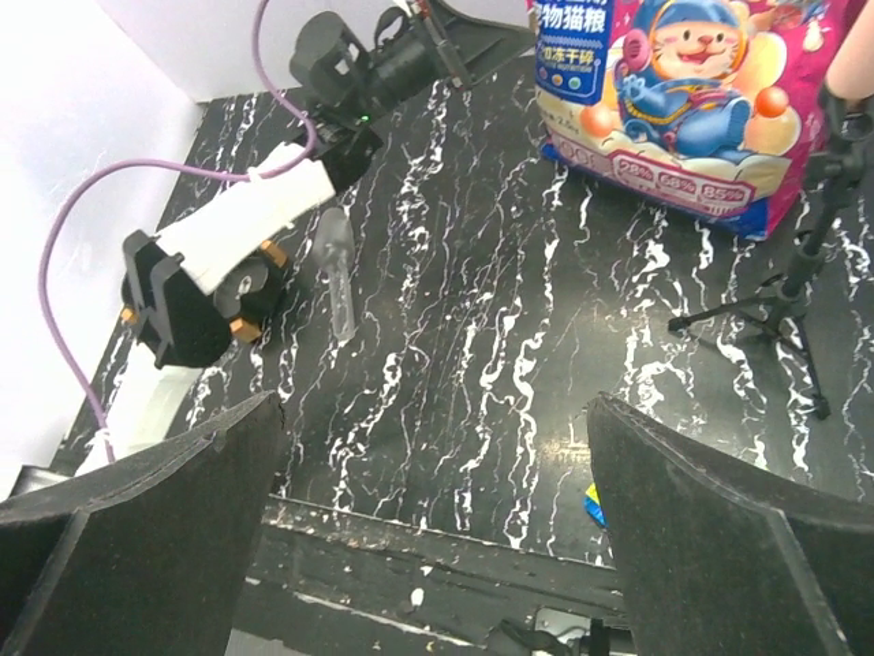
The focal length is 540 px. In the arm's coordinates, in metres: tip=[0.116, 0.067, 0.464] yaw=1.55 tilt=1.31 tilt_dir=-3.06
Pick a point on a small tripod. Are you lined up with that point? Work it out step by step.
Small tripod: pixel (839, 167)
Going straight down, the gripper lands at: (592, 528)
Gap right in the image ~ 0.194 m
Gap up in the image ~ 0.185 m
Image right, in the arm's axes = (cos(yaw), sin(yaw)) = (cos(1.55), sin(1.55)) = (0.021, 1.000)
Image up, in the arm's axes = (-sin(yaw), cos(yaw)) = (-1.000, 0.021)
Move = gap right * image right + gap up * image up = 0.194 * (0.021, 1.000) + 0.185 * (-1.000, 0.021) = (-0.181, 0.198) m
New position = tip + move = (0.116, 0.067) + (-0.181, 0.198) = (-0.065, 0.265) m
Distance to move = sqrt((-0.181)**2 + 0.198**2) = 0.268 m
Lined up (within 0.02 m)? 0.268 >= 0.02, so no
